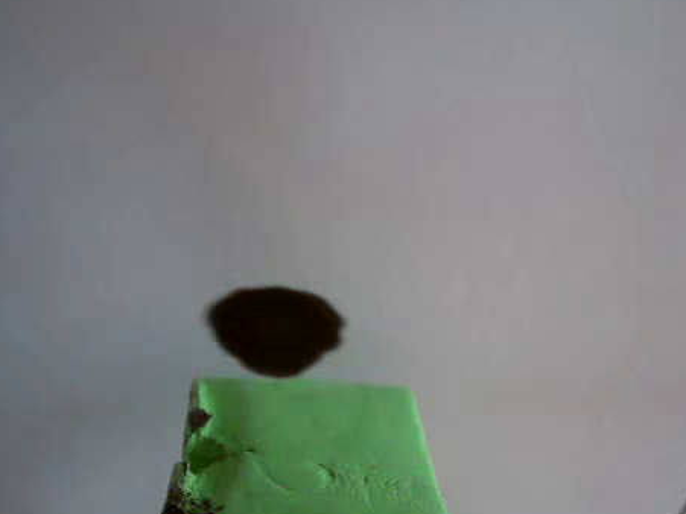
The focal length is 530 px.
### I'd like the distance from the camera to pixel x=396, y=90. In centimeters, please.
9.1 centimetres

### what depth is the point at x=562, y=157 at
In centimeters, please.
9.7 centimetres

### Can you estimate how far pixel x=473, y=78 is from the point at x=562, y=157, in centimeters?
2.2 centimetres

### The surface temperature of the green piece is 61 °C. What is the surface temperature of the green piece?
The surface temperature of the green piece is 61 °C.

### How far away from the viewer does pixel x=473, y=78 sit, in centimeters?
9.1 centimetres

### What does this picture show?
It shows a worn green block-like piece at the bottom edge and a dark, blurry rounded shape just above it, against a plain grey background.

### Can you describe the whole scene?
A plain, pale grey surface fills most of the view. At the bottom is a green piece with scuffs and a chipped, dark left edge, and just above it is a dark brown or black rounded shape with soft edges.

